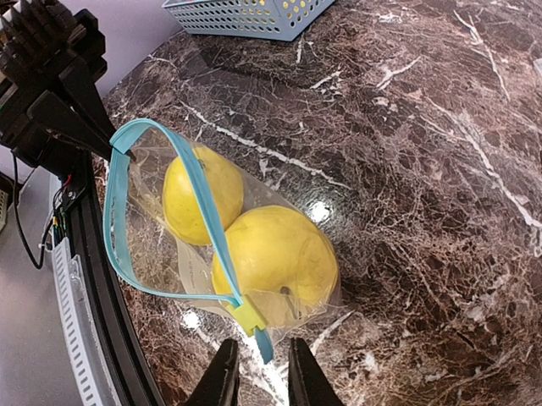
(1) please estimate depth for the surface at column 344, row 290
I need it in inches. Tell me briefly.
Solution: About 7.7 inches from the camera.
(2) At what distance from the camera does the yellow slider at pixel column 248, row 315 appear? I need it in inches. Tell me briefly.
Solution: About 4.1 inches from the camera.
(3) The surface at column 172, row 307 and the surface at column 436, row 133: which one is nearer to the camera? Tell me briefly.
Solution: The nearer one is the surface at column 436, row 133.
